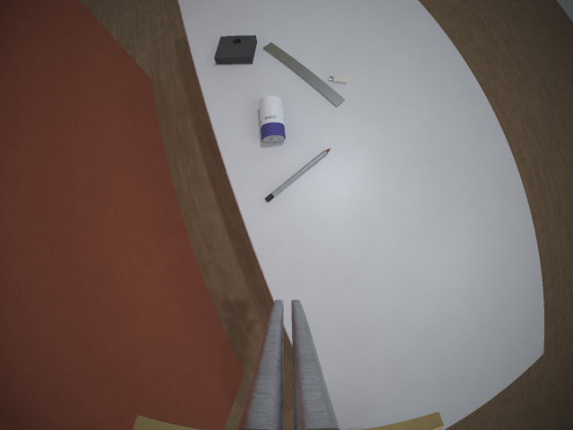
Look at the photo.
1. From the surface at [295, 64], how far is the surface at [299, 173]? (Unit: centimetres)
18.4 cm
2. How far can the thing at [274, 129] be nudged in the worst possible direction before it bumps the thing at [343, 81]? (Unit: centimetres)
8.8 cm
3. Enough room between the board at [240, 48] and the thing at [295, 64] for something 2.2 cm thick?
No
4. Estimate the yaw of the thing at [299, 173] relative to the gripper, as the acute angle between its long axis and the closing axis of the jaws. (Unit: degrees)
39 degrees
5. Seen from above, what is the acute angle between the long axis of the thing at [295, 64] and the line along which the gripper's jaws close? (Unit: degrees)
47 degrees
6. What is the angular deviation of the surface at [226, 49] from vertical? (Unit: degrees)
90 degrees
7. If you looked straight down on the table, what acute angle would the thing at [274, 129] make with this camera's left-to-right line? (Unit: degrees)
84 degrees
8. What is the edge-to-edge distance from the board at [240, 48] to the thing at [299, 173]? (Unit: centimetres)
19.2 cm
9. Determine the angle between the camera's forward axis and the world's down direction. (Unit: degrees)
4 degrees
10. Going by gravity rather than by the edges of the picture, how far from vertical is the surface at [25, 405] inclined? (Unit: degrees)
0 degrees
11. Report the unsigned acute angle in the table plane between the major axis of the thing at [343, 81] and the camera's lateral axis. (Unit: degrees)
7 degrees
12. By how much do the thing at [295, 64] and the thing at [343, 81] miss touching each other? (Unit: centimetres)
0.9 cm
